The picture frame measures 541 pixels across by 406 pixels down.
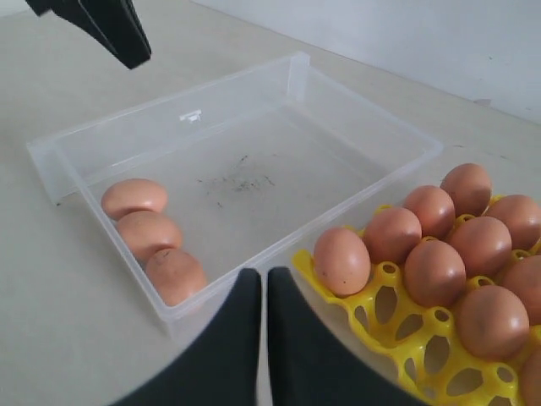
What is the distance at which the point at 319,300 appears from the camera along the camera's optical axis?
0.358 metres

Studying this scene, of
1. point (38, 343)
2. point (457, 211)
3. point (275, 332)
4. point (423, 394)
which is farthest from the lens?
point (457, 211)

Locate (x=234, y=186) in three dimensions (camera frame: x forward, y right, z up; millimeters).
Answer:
(463, -38, -2)

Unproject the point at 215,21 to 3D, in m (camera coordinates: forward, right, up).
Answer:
(0.840, -0.105, 0.327)

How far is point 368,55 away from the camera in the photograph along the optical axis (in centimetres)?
69.1

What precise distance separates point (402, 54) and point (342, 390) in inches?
26.07

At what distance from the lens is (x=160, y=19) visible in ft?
2.758

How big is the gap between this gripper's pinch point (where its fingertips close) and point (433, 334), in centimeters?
21.2

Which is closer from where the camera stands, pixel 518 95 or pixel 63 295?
pixel 63 295

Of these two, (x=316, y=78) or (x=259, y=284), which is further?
(x=316, y=78)

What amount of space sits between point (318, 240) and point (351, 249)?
0.029 metres

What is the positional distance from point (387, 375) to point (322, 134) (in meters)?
0.314

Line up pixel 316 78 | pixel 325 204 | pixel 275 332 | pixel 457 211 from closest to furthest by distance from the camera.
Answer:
pixel 275 332
pixel 457 211
pixel 325 204
pixel 316 78

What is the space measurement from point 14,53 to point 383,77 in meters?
0.612

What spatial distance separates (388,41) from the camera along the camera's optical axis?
656 mm

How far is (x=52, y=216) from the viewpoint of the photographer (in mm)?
423

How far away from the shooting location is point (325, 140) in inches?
21.03

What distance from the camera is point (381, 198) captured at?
0.445m

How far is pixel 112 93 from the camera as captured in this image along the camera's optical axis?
61.1cm

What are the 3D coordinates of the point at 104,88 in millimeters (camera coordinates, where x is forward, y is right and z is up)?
(621, -242, 142)

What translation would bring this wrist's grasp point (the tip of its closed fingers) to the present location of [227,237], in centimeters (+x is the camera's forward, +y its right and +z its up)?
(28.7, -3.9, -2.0)

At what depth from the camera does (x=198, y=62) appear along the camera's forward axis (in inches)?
27.48

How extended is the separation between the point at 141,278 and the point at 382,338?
0.182 m

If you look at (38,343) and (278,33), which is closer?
(38,343)

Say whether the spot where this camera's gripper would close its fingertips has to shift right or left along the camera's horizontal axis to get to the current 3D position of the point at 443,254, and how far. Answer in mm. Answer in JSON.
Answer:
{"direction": "right", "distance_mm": 126}

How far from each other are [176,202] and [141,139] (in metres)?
0.091

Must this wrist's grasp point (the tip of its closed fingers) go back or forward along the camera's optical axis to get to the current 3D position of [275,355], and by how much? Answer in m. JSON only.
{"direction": "back", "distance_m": 0.032}
